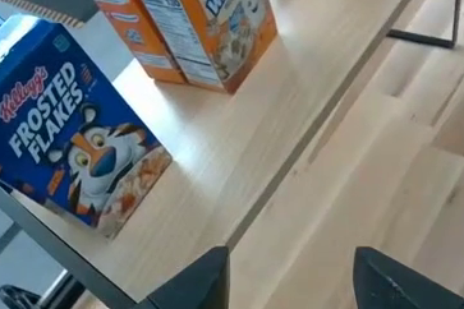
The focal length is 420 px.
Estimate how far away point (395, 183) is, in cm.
40.0
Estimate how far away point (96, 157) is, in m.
0.244
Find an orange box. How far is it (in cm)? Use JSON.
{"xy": [136, 23], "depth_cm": 28.5}
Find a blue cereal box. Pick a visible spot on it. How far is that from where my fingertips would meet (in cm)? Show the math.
Where the fingertips would meet: at (298, 267), depth ≈ 11.0 cm
Blue cereal box: at (28, 104), depth ≈ 20.4 cm
Forward = object depth − fingertip depth = 20.4 − 11.0 = 9.4 cm
Right of the fingertips ≈ -12.5 cm
Down from the fingertips ≈ -6.4 cm
Total distance = √(forward² + right² + down²) = √(9.4² + (-12.5)² + (-6.4)²) = 16.9 cm
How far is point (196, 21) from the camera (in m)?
0.257
